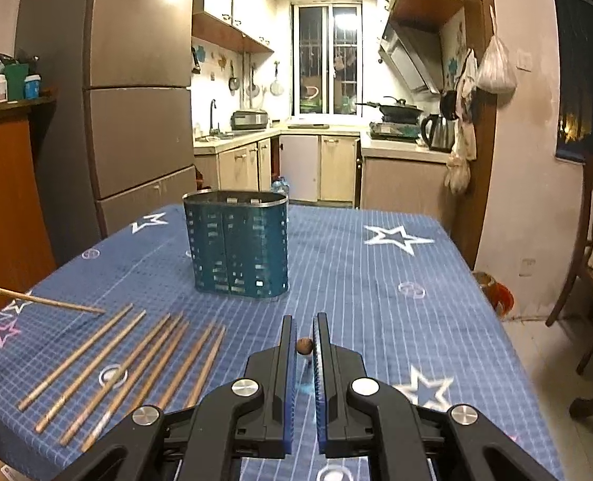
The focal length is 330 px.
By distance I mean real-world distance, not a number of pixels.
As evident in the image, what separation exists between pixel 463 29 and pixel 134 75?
1649 mm

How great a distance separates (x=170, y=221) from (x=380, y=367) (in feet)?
2.147

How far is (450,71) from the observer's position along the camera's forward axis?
1.694 meters

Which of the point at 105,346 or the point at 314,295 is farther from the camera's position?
the point at 314,295

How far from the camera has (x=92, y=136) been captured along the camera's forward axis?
0.799 m

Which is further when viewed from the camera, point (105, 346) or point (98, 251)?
point (98, 251)

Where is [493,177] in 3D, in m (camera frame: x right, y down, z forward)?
(0.871, -0.279, 1.230)

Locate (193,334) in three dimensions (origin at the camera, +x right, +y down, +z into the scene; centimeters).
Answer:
(-12.9, 11.8, 38.1)

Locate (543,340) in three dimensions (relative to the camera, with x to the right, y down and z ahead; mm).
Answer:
(1295, 532, 1280)

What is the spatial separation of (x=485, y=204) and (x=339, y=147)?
1.897 meters

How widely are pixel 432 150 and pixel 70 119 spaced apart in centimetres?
168.3

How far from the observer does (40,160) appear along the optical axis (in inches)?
35.38

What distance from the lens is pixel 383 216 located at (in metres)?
0.795

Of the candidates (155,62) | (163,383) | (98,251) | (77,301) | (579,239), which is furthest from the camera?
(579,239)

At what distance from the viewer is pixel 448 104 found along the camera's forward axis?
129.7 centimetres

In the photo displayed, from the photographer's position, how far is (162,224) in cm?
77.6

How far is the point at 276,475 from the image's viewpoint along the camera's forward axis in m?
0.208

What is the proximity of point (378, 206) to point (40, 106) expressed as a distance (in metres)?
1.643

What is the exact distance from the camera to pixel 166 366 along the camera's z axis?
0.324 metres

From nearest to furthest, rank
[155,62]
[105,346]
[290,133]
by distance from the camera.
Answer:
[105,346] < [155,62] < [290,133]

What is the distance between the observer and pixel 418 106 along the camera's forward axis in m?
2.466

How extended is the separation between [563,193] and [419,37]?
4.579 feet
